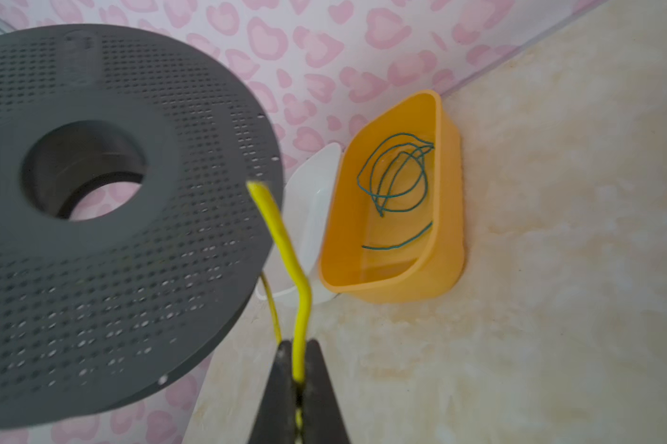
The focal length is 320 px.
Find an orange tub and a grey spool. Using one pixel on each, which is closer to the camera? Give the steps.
Orange tub: at (413, 272), depth ≈ 27.4 cm
Grey spool: at (19, 317), depth ≈ 11.5 cm
Comparison: 11.5 < 27.4
Answer: grey spool
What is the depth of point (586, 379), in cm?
20.4
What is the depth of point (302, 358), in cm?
8.1
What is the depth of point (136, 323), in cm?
12.2
